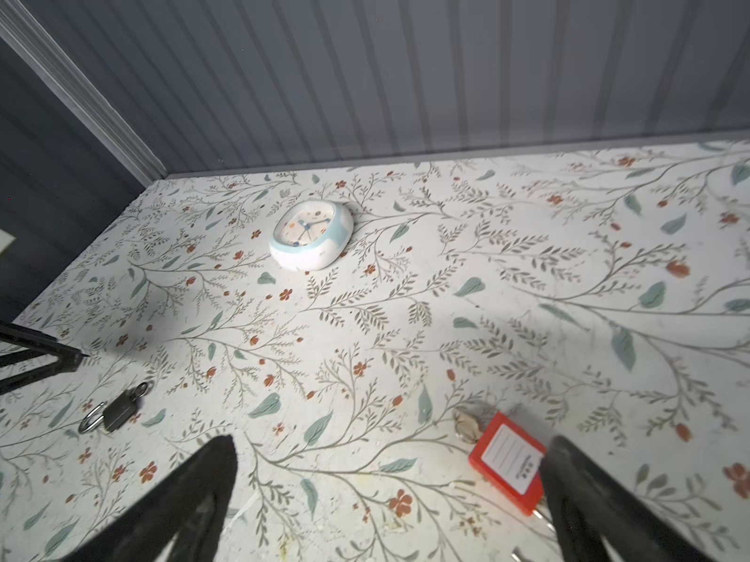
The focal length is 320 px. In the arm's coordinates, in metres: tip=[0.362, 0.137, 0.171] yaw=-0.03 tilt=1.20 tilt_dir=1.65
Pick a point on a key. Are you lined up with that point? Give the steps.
Key: pixel (120, 410)
Going straight down, the gripper lands at: (452, 517)
Offset right in the picture ≈ -0.338 m
Offset up in the picture ≈ 0.095 m
Picture right, in the arm's axes = (cos(yaw), sin(yaw)) = (cos(-0.03), sin(-0.03)) = (1.000, -0.030)
Picture up, in the arm's axes = (-sin(yaw), cos(yaw)) = (0.030, 1.000)
Move = offset right · picture right + offset up · picture up = -0.338 · (1.000, -0.030) + 0.095 · (0.030, 1.000) = (-0.335, 0.105) m
New position = tip + move = (0.362, 0.137) + (-0.335, 0.105) = (0.027, 0.242) m
Length of the move = √((-0.335)² + 0.105²) = 0.351 m
Lined up (within 0.02 m)? 0.351 ≥ 0.02, so no
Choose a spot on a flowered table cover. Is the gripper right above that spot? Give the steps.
Flowered table cover: pixel (617, 295)
Going straight down, the gripper lands at: (452, 517)
Offset right in the picture ≈ 0.161 m
Offset up in the picture ≈ 0.141 m
Picture right, in the arm's axes = (cos(yaw), sin(yaw)) = (cos(-0.03), sin(-0.03)) = (1.000, -0.030)
Picture up, in the arm's axes = (-sin(yaw), cos(yaw)) = (0.030, 1.000)
Move = offset right · picture right + offset up · picture up = 0.161 · (1.000, -0.030) + 0.141 · (0.030, 1.000) = (0.165, 0.136) m
New position = tip + move = (0.362, 0.137) + (0.165, 0.136) = (0.527, 0.273) m
Length of the move = √(0.165² + 0.136²) = 0.214 m
Lined up (within 0.02 m)? 0.214 ≥ 0.02, so no
